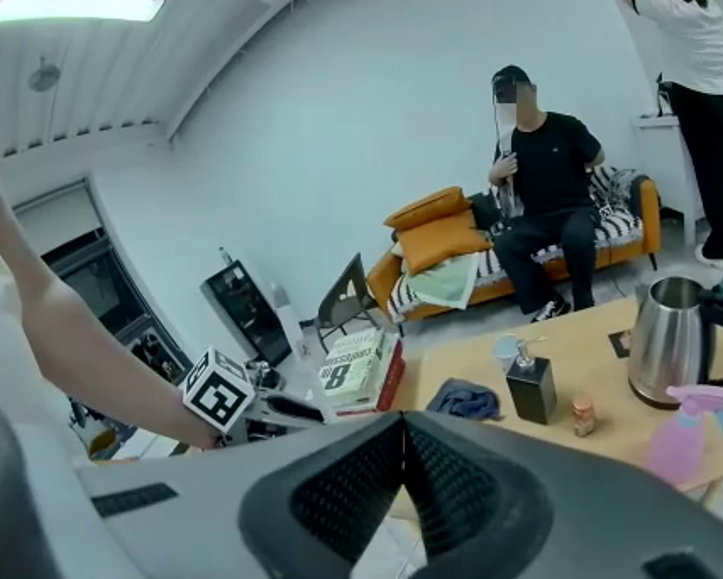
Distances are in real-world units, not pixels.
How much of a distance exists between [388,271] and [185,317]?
6.585 feet

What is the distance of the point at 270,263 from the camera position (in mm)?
2706

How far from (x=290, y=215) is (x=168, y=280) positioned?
132.3 centimetres

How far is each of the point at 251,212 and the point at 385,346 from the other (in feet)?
7.653

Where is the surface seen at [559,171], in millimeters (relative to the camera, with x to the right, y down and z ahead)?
(903, -560, 909)

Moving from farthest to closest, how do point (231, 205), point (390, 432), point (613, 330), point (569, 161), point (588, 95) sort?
point (231, 205) > point (588, 95) > point (569, 161) > point (613, 330) > point (390, 432)

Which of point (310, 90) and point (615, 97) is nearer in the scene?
point (615, 97)

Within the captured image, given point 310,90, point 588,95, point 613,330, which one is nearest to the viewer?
point 613,330

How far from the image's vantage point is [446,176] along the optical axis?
168.5cm

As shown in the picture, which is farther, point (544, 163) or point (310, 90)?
point (310, 90)

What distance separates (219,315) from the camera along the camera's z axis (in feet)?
8.125

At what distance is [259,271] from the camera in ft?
9.265

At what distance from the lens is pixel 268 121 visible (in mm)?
1976

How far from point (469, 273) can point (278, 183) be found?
185.7 cm

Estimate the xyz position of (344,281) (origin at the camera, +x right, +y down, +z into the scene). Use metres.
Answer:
(-0.100, -0.043, 1.501)

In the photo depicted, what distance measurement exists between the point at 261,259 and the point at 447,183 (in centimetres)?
203.0

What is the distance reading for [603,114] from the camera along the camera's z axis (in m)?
1.023

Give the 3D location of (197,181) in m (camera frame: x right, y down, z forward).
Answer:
(-1.852, -1.162, 2.563)

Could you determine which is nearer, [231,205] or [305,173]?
[305,173]

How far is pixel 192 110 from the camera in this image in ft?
7.184

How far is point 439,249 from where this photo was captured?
1416 mm

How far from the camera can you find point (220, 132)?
218.8 cm

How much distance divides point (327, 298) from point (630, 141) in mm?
2299
